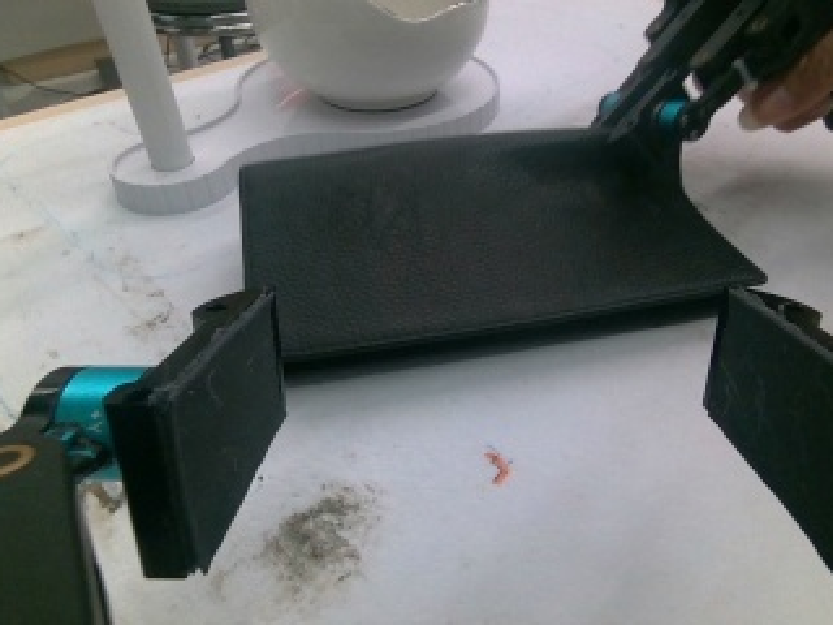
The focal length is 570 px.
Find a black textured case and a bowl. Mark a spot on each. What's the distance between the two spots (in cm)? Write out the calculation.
Black textured case: pixel (423, 240), depth ≈ 22.7 cm
Bowl: pixel (370, 53), depth ≈ 28.4 cm
Difference in the image plane ≈ 10.6 cm
Depth difference = 28.4 - 22.7 = 5.7 cm
Total distance = √(difference in the image plane² + depth difference²) = √(10.6² + 5.7²) = 12.0 cm
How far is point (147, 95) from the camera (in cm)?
25.6
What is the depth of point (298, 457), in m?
0.171
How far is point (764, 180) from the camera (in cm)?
30.8
